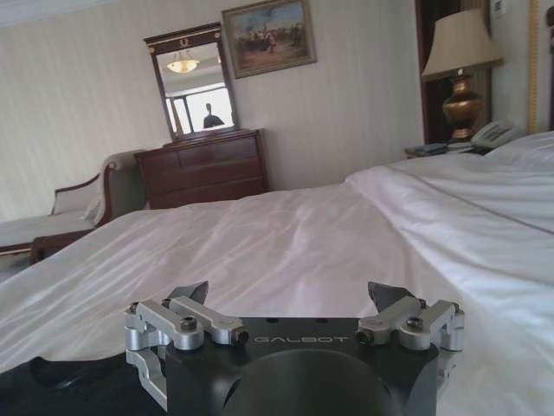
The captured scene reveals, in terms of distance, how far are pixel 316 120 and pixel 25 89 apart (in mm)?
2961

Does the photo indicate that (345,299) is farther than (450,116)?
No

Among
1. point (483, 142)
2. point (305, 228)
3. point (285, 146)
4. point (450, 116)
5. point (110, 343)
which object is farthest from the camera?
point (285, 146)

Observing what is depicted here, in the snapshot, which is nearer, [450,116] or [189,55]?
[450,116]

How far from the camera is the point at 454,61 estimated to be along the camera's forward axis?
6.213ft

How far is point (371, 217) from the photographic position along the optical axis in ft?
3.167

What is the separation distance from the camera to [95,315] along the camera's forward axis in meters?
0.686

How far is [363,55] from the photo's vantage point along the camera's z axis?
3.193 metres

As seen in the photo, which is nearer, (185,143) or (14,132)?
(185,143)

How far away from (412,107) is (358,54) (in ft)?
2.390

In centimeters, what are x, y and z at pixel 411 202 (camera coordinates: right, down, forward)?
(37.1, -2.2, 90.8)

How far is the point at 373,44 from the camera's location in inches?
124.52

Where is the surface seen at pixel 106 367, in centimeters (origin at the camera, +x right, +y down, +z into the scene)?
(-26.0, 24.4, 52.5)

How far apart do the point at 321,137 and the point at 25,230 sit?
2.925 meters

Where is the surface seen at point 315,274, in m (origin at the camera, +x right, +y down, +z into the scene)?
(0.086, 0.129, 0.691)

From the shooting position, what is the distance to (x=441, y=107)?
311.5cm

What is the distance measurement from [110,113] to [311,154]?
6.852 ft

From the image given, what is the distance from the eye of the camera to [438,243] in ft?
2.274

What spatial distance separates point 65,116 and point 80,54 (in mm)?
640

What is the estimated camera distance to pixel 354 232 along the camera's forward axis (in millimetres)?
864

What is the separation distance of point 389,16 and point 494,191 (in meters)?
2.937

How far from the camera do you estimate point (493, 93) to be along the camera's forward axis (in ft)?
6.906

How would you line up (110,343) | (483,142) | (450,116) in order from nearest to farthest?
(110,343)
(483,142)
(450,116)
